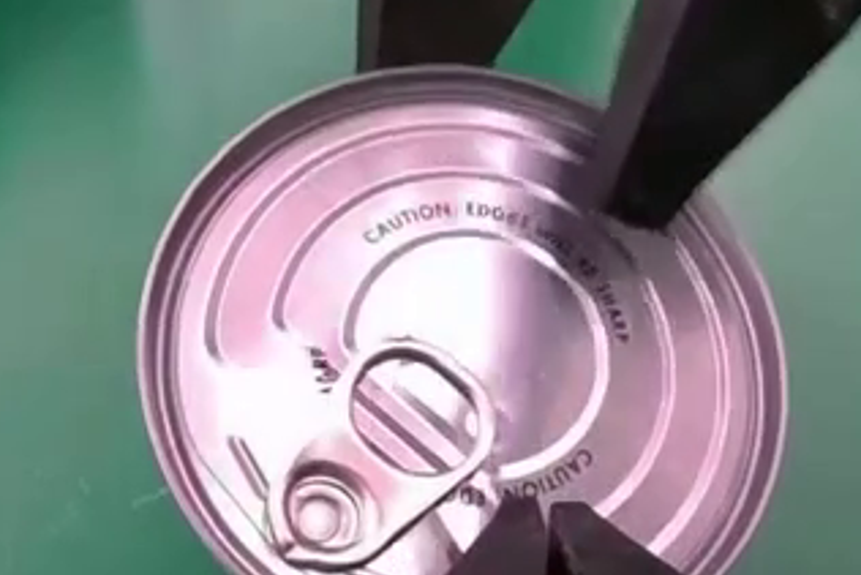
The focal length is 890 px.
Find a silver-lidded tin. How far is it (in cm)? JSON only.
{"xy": [431, 347], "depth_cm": 11.1}
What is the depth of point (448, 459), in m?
0.107
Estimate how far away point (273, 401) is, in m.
0.106
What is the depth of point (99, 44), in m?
0.214
